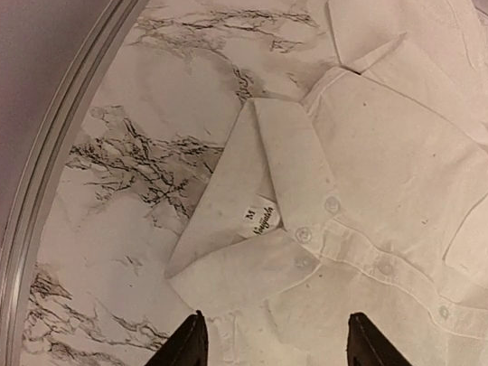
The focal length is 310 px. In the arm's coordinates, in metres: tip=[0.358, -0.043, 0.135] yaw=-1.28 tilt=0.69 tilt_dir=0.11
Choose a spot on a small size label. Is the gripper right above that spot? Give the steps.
Small size label: pixel (260, 216)
Where the gripper would land: (255, 285)
Error right in the picture ≈ 0.005 m
Error up in the picture ≈ 0.052 m
Picture right, in the arm's axes = (cos(yaw), sin(yaw)) = (cos(-1.28), sin(-1.28)) = (0.287, -0.958)
Picture up, in the arm's axes = (-sin(yaw), cos(yaw)) = (0.958, 0.287)
Move = error right × picture right + error up × picture up = 0.005 × (0.287, -0.958) + 0.052 × (0.958, 0.287) = (0.051, 0.010) m
New position = tip + move = (0.358, -0.043) + (0.051, 0.010) = (0.409, -0.033) m
Length of the move = √(0.051² + 0.010²) = 0.052 m
Lined up (within 0.02 m)? 0.052 ≥ 0.02, so no
